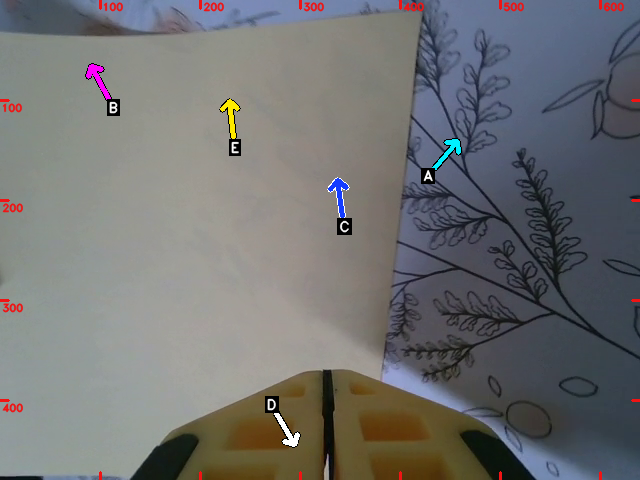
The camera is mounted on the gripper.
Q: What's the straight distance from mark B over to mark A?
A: 14.3 centimeters
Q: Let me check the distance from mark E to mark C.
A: 4.2 centimeters
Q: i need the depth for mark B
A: 14.8 centimeters
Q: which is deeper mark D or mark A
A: mark A
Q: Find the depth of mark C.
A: 9.9 centimeters
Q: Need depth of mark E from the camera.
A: 11.3 centimeters
